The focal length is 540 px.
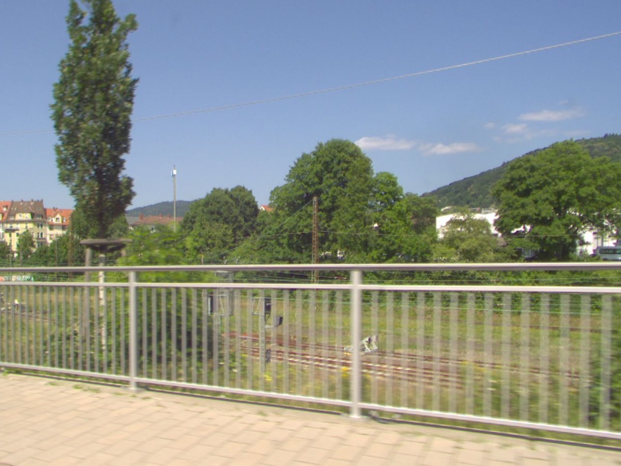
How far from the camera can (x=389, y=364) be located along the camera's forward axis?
42.3 metres

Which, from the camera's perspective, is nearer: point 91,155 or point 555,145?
point 91,155

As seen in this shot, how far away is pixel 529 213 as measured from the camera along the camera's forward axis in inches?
2920

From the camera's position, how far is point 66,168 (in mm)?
7603

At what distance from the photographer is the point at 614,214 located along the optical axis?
72.6m

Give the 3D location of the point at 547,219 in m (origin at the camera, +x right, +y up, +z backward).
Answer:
(29.59, 1.54, -75.46)

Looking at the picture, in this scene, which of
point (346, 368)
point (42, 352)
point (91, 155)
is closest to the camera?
point (42, 352)

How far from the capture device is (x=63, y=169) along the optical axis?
759 centimetres

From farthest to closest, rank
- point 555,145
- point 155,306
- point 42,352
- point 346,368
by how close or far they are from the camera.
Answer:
point 555,145 > point 346,368 > point 155,306 > point 42,352

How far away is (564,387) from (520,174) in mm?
44183

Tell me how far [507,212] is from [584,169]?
974 cm

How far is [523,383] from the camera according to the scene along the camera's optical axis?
124ft

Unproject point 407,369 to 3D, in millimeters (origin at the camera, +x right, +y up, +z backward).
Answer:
(6953, -9668, -41063)

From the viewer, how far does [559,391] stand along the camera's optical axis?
35.7 metres

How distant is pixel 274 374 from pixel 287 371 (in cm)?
285

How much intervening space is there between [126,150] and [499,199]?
3093 inches

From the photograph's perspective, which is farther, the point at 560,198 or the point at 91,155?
the point at 560,198

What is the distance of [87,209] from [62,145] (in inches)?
38.1

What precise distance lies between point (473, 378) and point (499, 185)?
46.9 meters

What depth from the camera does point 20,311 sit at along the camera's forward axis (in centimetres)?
617

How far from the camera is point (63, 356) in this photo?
23.8 ft

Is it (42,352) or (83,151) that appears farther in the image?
(83,151)

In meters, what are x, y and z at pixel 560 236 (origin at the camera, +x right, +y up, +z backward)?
(30.01, -0.60, -72.43)
